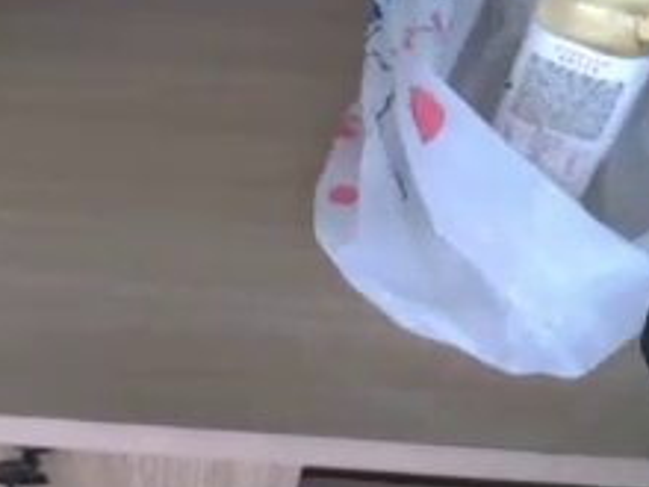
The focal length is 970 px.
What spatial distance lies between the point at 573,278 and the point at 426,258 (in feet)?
0.23

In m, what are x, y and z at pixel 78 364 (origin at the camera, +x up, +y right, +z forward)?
(-0.057, -0.119, 0.458)

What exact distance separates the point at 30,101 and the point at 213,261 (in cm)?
16.1

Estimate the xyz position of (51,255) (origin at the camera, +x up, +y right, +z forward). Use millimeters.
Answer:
(-6, -144, 502)

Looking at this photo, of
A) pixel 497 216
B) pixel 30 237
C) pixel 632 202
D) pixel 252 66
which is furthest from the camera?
pixel 252 66

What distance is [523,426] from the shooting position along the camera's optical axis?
0.47 m

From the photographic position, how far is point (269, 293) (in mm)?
504

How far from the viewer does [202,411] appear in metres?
0.45

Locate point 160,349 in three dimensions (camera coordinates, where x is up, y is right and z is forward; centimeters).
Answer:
(-5.1, -8.1, 47.2)

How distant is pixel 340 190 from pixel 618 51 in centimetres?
13.8

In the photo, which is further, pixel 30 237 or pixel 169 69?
pixel 169 69

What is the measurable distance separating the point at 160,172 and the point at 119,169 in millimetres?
23

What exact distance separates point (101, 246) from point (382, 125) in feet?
0.51

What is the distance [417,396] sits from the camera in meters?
0.47

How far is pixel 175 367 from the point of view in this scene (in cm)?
46.5

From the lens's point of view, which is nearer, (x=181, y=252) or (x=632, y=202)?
(x=181, y=252)

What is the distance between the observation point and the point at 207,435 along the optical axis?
447 mm

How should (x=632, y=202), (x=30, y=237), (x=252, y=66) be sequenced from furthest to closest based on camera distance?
(x=252, y=66)
(x=632, y=202)
(x=30, y=237)

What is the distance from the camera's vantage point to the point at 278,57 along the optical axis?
62.9 centimetres

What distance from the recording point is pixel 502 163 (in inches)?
17.43

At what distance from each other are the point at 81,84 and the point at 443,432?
30.1cm

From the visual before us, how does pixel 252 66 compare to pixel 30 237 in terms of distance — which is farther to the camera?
pixel 252 66

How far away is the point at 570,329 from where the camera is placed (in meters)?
0.46
